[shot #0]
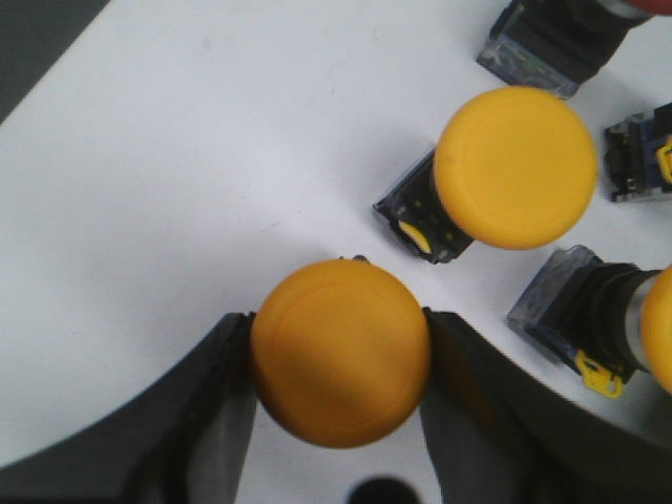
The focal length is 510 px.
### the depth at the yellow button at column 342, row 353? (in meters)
0.11

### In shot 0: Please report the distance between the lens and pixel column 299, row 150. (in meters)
0.19

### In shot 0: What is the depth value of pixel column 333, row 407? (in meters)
0.11

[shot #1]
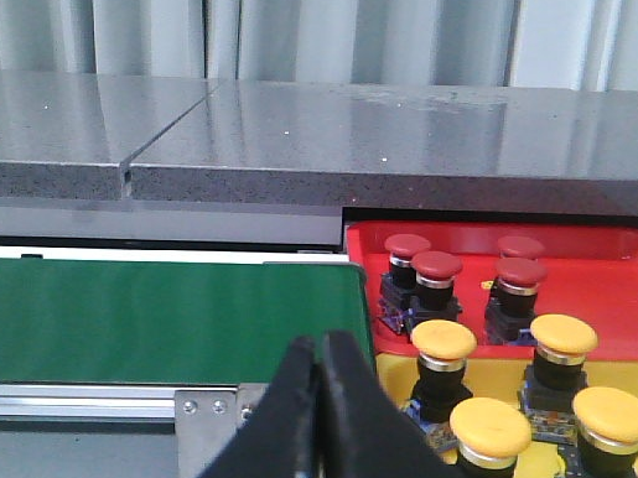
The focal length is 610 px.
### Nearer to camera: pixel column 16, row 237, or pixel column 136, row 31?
pixel column 16, row 237

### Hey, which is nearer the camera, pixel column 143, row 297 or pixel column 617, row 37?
pixel column 143, row 297

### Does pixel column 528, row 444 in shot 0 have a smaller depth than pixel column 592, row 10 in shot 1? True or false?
true

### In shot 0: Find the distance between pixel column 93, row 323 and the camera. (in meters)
0.18

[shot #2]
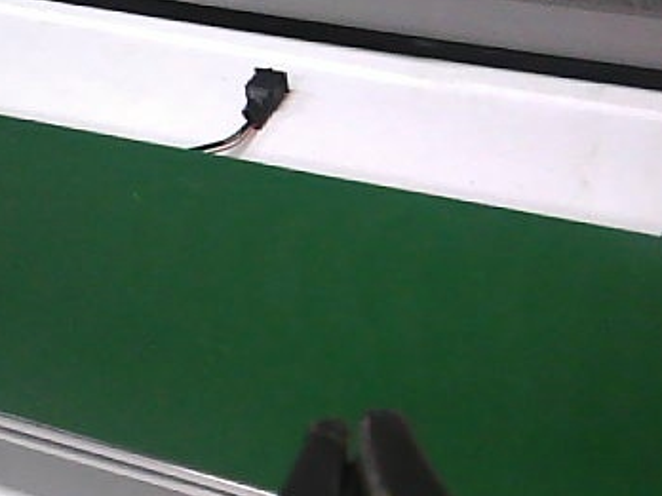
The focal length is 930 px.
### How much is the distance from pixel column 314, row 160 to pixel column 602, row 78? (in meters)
0.18

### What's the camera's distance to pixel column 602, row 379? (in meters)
0.33

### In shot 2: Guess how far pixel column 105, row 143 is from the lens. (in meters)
0.45

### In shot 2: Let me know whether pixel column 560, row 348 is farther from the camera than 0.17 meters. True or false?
true

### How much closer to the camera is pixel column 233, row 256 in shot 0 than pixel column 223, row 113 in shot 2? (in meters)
0.38

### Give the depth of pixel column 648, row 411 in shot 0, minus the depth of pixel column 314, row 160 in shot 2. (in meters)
-0.33

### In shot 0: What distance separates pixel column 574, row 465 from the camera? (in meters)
0.06

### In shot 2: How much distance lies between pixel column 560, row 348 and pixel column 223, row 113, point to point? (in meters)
0.29

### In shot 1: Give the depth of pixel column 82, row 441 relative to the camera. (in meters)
0.39

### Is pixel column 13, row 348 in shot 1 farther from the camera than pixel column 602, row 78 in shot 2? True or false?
false

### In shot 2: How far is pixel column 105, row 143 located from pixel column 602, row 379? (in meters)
0.25

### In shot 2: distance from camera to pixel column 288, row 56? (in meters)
0.59

